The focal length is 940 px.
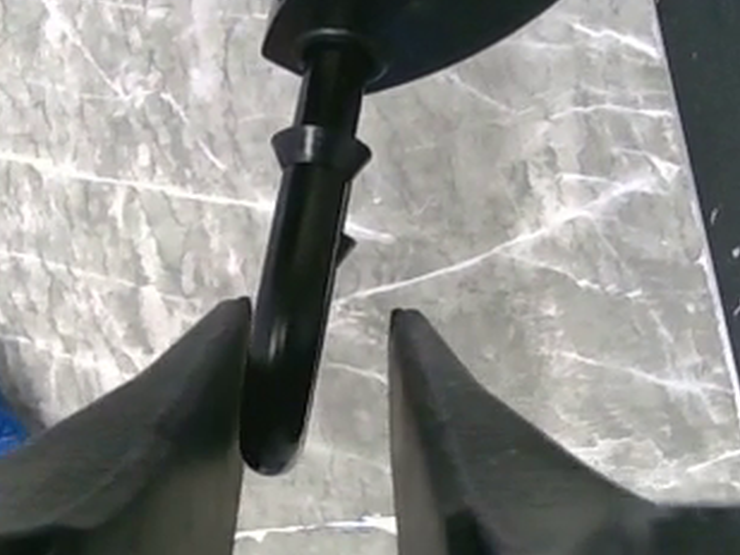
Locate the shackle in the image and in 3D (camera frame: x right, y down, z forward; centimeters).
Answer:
[290, 283], at (-1.0, 0.1, 11.3)

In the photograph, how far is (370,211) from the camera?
0.34 metres

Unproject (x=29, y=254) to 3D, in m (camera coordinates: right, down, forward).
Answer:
(-0.145, -0.010, 0.398)

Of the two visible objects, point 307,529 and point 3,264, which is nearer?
point 307,529

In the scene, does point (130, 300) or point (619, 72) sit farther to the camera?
point (130, 300)

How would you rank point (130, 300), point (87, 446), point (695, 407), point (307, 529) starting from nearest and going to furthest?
point (87, 446) < point (695, 407) < point (307, 529) < point (130, 300)

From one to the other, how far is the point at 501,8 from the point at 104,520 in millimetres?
75

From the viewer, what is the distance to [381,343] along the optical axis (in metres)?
0.34

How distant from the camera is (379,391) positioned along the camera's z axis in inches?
13.19

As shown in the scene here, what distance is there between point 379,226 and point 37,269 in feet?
0.51

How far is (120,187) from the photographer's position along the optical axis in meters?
0.38

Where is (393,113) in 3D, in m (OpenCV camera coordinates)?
(0.009, -0.061, 0.343)

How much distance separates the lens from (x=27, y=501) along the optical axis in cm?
7.2

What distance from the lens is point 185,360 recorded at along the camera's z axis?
11.5 cm

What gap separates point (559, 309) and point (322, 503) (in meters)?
0.11

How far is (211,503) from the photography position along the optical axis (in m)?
0.11

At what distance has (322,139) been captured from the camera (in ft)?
0.38

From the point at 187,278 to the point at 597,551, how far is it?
1.127 feet

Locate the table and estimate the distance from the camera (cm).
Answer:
(27, 211), 40.1 cm
